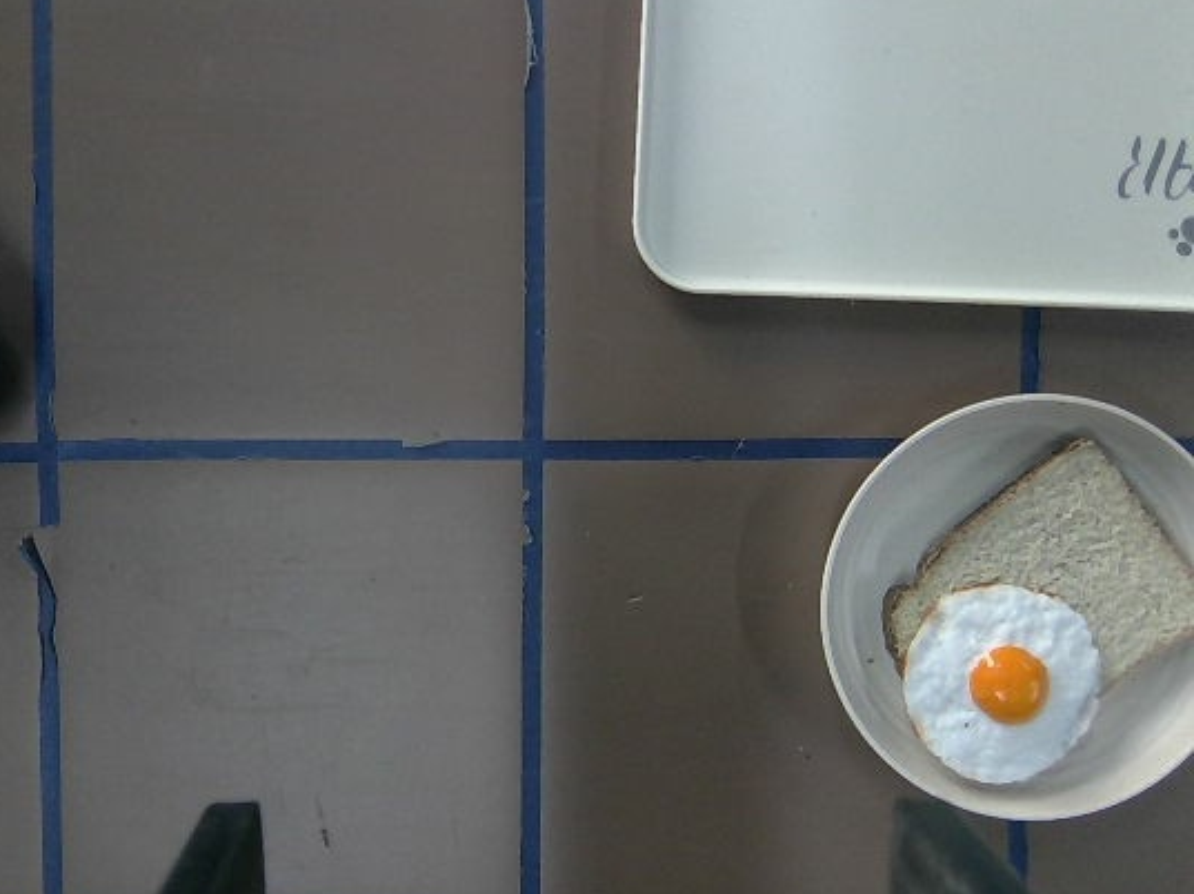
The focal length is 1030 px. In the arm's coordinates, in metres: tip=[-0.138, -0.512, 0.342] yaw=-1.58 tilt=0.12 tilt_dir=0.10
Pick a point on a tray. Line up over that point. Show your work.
Tray: pixel (923, 110)
Where the gripper would land: (531, 580)
Error right in the image ≈ 0.193 m
Error up in the image ≈ 0.223 m
Image right, in the arm's axes = (cos(yaw), sin(yaw)) = (cos(-1.58), sin(-1.58)) = (-0.009, -1.000)
Image up, in the arm's axes = (-sin(yaw), cos(yaw)) = (1.000, -0.009)
Move = error right × image right + error up × image up = 0.193 × (-0.009, -1.000) + 0.223 × (1.000, -0.009) = (0.221, -0.195) m
Target = tip + move = (-0.138, -0.512) + (0.221, -0.195) = (0.083, -0.707) m
Length of the move = √(0.221² + (-0.195)²) = 0.295 m
Lined up before moving (within 0.02 m)? 0.295 ≥ 0.02, so no
